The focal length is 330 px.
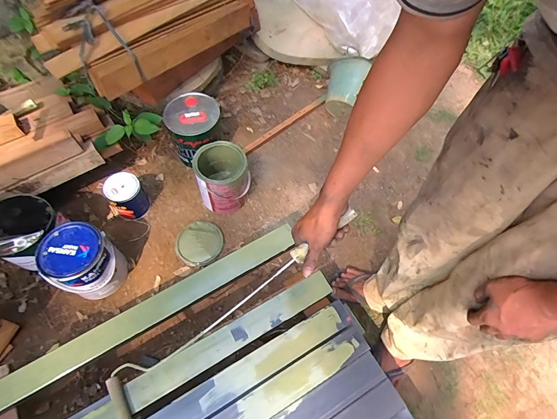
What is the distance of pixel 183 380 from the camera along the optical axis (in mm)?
654

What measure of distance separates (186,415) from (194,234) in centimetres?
56.8

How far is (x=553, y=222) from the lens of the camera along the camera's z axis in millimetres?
450

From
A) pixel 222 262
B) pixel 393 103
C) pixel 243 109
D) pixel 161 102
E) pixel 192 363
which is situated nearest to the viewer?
pixel 393 103

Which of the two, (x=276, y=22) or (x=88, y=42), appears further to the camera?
(x=276, y=22)

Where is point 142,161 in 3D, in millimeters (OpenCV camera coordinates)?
(-507, -180, 1220)

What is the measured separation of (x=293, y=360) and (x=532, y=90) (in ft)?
2.00

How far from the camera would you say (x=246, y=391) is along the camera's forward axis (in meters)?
0.65

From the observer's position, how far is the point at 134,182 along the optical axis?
1.04m

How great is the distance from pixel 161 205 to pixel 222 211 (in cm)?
21.4

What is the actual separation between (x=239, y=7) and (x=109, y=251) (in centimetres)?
93.2

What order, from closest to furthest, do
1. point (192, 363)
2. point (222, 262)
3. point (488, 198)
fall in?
point (488, 198)
point (192, 363)
point (222, 262)

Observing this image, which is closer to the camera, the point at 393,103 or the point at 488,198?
the point at 393,103

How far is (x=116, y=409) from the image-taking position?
621 mm

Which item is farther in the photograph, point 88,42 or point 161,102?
point 161,102

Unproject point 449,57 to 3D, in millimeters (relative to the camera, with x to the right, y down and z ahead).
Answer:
(190, -169, 361)

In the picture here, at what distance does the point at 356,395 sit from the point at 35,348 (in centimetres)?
89.7

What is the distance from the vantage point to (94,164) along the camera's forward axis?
104.7 cm

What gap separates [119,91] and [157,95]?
20.2 cm

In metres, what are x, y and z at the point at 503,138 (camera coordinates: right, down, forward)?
(0.334, -0.105, 0.484)

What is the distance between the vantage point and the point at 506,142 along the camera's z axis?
48.0 centimetres

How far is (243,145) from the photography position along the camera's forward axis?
126.9 centimetres

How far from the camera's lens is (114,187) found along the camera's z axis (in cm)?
102.5
